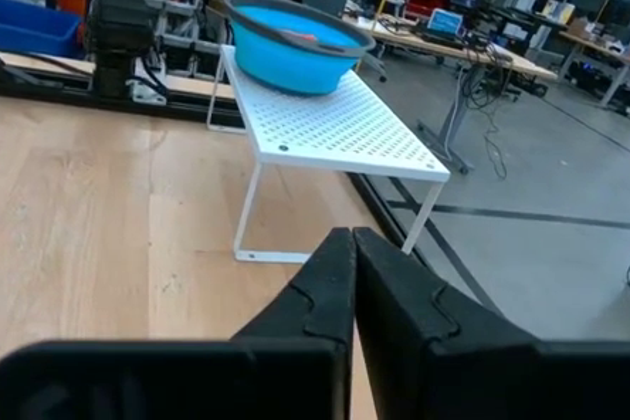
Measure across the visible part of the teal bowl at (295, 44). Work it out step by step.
Actual size ~ 14.8 cm
Opposite edges: (232, 28), (350, 67)
Size in the image = sqrt((350 - 232)**2 + (67 - 28)**2) = 124 px
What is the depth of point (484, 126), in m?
4.05
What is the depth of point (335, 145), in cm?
48.3
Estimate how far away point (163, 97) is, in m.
0.74
